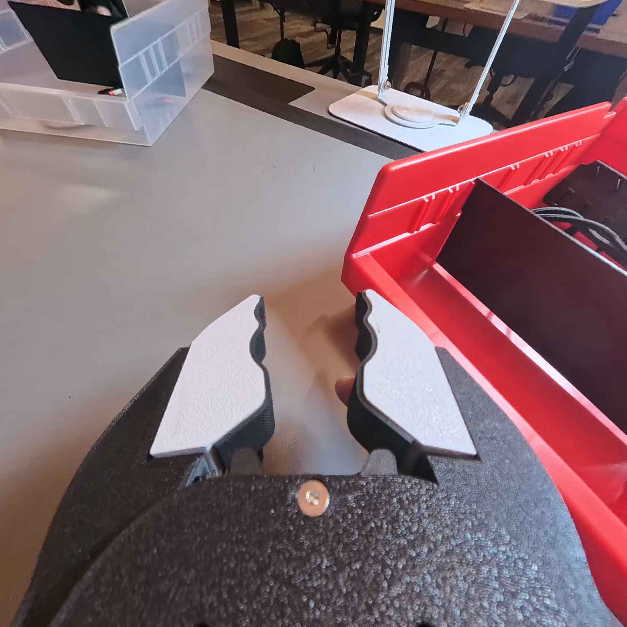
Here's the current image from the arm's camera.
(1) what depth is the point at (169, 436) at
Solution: 6.4 cm
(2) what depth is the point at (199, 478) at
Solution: 5.9 cm
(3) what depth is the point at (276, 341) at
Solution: 19.2 cm
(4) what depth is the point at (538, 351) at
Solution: 19.3 cm
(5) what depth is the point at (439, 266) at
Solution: 24.0 cm
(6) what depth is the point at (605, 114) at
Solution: 21.7 cm
